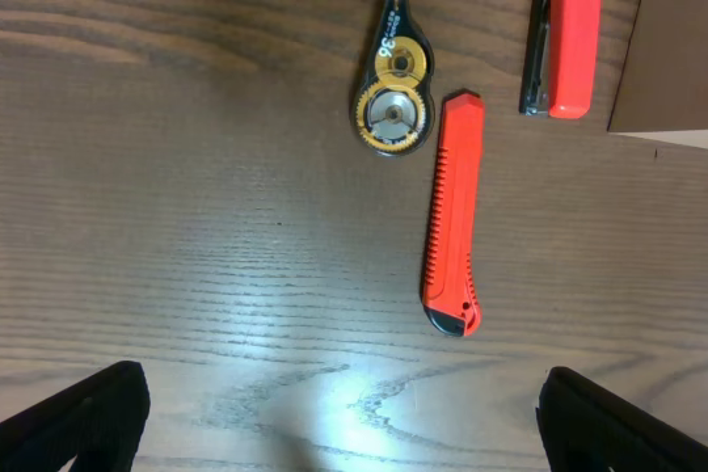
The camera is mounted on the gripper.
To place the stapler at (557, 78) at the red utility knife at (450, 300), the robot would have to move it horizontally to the left in the image.
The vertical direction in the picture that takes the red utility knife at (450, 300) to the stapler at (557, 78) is up.
